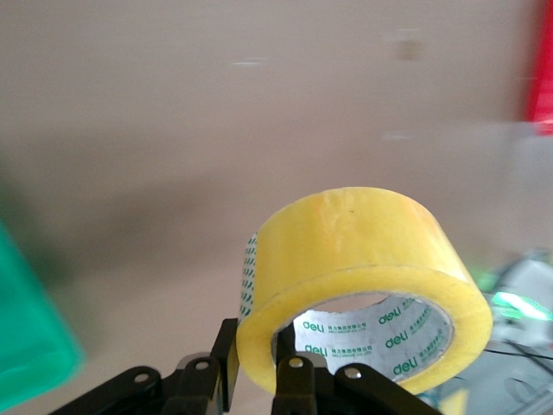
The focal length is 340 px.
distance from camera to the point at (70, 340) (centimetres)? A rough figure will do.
38 centimetres

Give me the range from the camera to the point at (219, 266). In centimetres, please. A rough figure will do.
46 centimetres

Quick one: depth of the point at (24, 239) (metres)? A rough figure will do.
0.35 metres

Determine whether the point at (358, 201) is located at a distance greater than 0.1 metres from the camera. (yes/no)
yes

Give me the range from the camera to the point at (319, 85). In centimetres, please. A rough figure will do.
42 centimetres

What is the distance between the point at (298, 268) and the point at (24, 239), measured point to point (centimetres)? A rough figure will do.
35 centimetres

